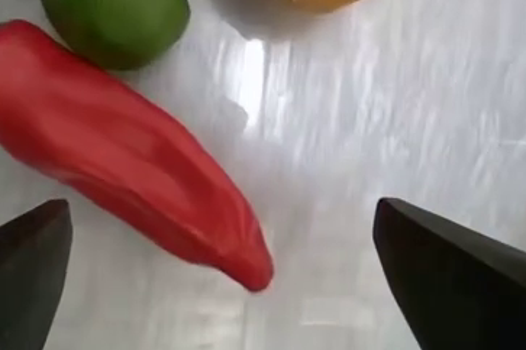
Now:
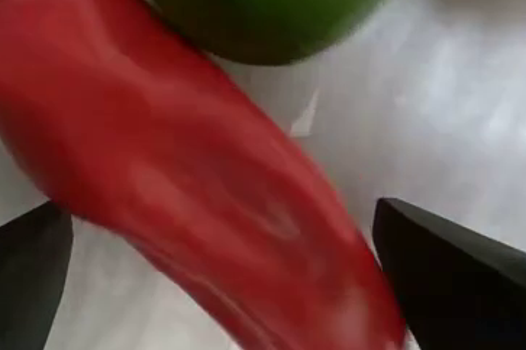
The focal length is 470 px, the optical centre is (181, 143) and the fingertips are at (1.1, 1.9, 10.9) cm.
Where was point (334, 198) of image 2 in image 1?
[188, 135]
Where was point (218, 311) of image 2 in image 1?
[140, 223]
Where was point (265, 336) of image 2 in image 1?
[171, 228]
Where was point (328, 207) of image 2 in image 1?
[186, 141]
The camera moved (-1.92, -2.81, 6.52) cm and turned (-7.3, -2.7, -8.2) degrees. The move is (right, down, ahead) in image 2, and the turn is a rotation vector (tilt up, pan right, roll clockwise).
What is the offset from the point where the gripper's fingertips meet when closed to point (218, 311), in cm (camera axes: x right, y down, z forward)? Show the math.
In image 1: (140, 223)
Lens distortion: small
With the camera's turn undone = (140, 223) rotated by (7.3, 2.7, 8.2) degrees = (156, 157)
Disparity in y = 157 - 311 = -154 px
Pixels from centre = 157 - 143 = 14 px
Depth = (focal length × move down - pixels from centre × move ahead) / disparity = (470 × (-2.81) - 14 × 6.52) / (-154) = (-1320.7 - 91.28) / (-154) = -1411.98 / (-154) = 9.2 cm
Right of the camera = (x - centre x) × depth / focal length = (218 - 181) × 9.2 / 470 = 0.7 cm
Down from the camera = (y - centre y) × depth / focal length = (311 - 143) × 9.2 / 470 = 3.3 cm
Offset = (right, down, depth) - fingertips = (0.7, 3.3, 9.2) - (1.1, 1.9, 10.9) = (-0.4, 1.4, -1.7) cm
Between the fingers? yes
